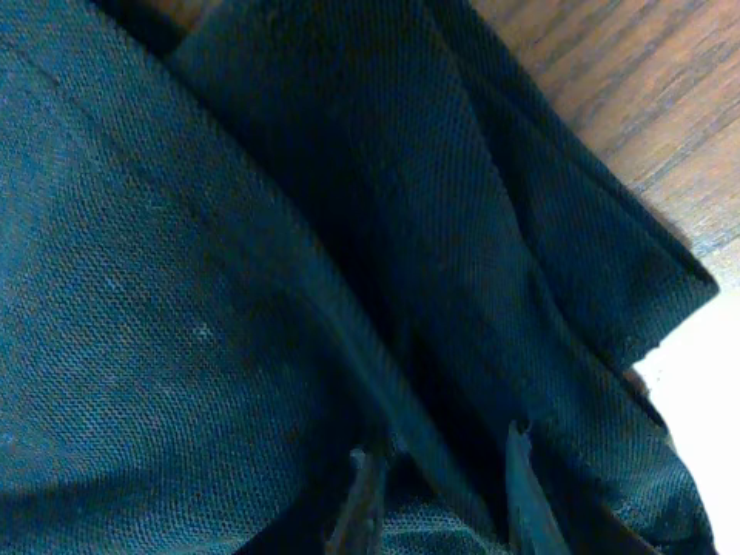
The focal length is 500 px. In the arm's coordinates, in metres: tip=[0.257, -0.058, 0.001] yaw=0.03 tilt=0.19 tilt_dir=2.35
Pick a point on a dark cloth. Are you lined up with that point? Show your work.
Dark cloth: at (309, 255)
Spot straight below the gripper: (441, 458)
Error right in the image ≈ -0.024 m
Error up in the image ≈ 0.039 m
Image right, in the arm's axes = (cos(yaw), sin(yaw)) = (cos(0.03), sin(0.03)) = (1.000, 0.030)
Image up, in the arm's axes = (-sin(yaw), cos(yaw)) = (-0.030, 1.000)
Move = error right · image right + error up · image up = -0.024 · (1.000, 0.030) + 0.039 · (-0.030, 1.000) = (-0.025, 0.038) m
Goal = tip + move = (0.257, -0.058) + (-0.025, 0.038) = (0.232, -0.020) m
Length of the move = √((-0.025)² + 0.038²) = 0.045 m
Lined up (within 0.02 m)? 0.045 ≥ 0.02, so no
